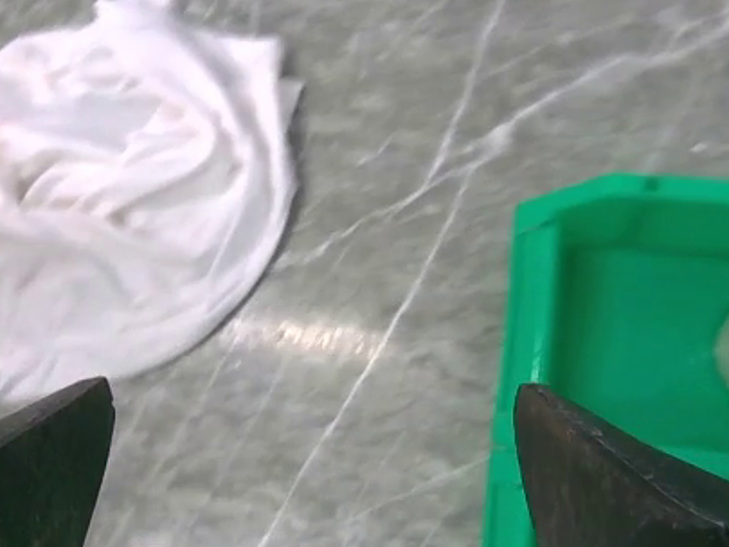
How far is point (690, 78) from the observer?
0.386 m

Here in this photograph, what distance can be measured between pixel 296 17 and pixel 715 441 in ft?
1.097

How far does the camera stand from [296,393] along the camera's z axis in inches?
15.38

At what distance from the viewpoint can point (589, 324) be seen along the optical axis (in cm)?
36.6

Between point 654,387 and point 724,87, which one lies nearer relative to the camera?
point 654,387

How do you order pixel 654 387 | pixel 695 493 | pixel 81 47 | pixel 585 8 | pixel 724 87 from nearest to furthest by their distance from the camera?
pixel 695 493
pixel 654 387
pixel 724 87
pixel 585 8
pixel 81 47

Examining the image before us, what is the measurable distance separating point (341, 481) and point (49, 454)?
27.4 cm

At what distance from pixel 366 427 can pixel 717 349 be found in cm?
17.9

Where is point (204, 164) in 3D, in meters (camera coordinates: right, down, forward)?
(-0.092, -0.062, 0.405)

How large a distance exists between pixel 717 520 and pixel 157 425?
14.52 inches

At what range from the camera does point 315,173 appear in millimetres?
417

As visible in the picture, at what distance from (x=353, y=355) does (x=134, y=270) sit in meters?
0.140

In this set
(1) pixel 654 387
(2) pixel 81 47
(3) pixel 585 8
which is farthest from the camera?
(2) pixel 81 47

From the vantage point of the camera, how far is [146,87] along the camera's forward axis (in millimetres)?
437

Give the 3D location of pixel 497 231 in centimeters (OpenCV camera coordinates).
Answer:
(7.2, -2.2, 38.8)

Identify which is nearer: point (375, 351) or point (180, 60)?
point (375, 351)

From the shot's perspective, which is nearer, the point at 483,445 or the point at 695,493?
the point at 695,493

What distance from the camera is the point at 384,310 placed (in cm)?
39.1

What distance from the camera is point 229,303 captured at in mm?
403

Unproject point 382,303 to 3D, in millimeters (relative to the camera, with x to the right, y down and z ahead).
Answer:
(10, 17, 392)

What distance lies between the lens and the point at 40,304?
0.415m

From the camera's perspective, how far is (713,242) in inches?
13.38

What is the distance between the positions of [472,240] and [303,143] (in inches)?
4.60
